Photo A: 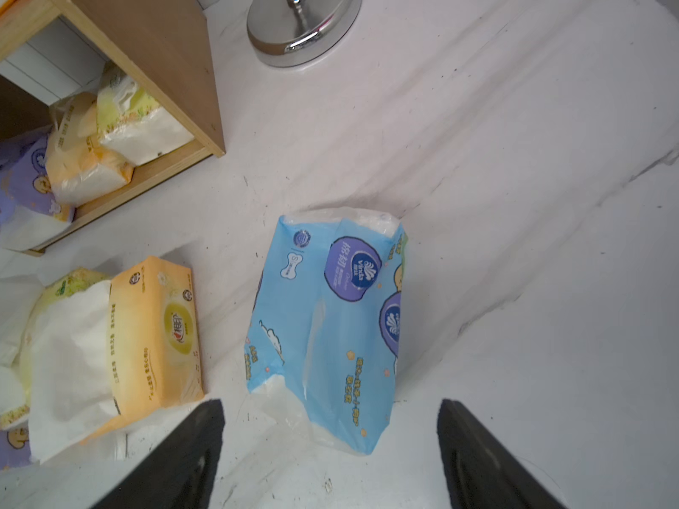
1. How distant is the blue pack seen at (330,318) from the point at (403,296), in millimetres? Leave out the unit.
73
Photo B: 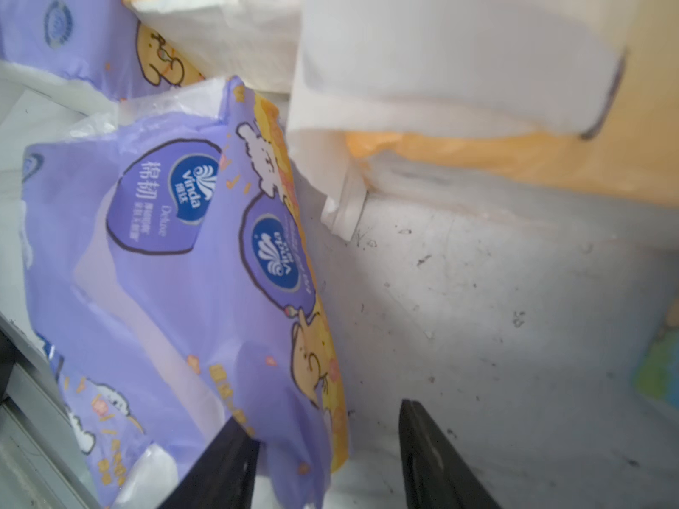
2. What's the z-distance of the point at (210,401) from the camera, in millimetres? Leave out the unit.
81
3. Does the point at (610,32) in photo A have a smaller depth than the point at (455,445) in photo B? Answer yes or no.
no
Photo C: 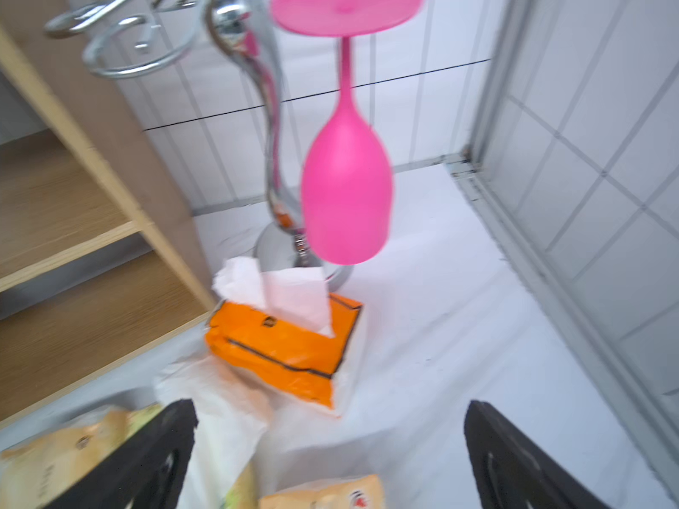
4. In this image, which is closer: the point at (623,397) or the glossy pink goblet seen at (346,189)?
glossy pink goblet seen at (346,189)
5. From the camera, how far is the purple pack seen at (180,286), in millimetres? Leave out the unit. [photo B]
77
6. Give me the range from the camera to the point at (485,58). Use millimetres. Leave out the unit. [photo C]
449
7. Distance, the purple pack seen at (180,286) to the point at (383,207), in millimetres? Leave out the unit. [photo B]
77
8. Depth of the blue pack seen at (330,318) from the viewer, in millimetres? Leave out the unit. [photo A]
177
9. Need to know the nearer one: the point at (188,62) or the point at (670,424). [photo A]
point at (670,424)
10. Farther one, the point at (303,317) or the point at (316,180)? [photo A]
point at (316,180)
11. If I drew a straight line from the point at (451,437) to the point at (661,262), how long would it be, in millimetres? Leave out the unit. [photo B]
82
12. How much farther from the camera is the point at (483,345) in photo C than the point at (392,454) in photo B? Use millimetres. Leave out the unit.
222
